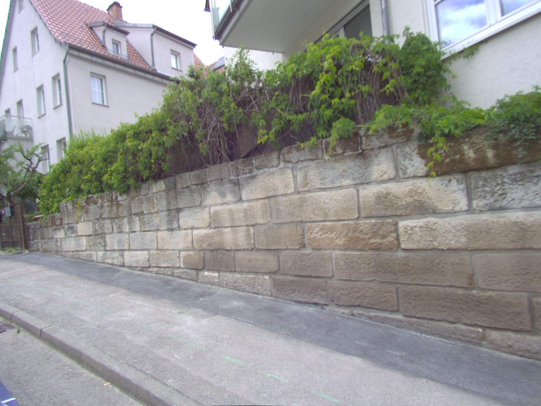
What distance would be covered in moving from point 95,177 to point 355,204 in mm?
6102

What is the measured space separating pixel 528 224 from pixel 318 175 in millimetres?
1871

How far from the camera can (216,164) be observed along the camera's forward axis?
485cm

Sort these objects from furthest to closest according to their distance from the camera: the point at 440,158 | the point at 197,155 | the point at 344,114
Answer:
1. the point at 197,155
2. the point at 344,114
3. the point at 440,158

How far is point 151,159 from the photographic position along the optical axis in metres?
5.75

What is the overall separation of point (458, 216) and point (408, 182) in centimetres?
49

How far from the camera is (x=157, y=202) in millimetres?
5778

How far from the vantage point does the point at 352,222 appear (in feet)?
11.8

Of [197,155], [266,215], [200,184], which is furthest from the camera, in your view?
[197,155]

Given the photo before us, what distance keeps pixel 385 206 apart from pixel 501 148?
102cm

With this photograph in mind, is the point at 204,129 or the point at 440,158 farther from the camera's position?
the point at 204,129

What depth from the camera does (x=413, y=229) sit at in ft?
10.6

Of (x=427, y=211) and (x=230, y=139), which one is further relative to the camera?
(x=230, y=139)

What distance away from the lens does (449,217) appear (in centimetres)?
302

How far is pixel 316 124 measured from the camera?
13.9 ft

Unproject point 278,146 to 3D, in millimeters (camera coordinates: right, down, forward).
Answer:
(99, -684, 4225)

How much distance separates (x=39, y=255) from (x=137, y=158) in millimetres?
4476

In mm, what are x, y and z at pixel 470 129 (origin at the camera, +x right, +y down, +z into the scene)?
(1647, -591, 2907)

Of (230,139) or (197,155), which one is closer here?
(230,139)

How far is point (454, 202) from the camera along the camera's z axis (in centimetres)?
299

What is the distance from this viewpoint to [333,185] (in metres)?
3.70

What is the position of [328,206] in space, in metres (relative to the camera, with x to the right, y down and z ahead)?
(0.63, 0.03, 3.76)

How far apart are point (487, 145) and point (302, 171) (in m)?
1.77
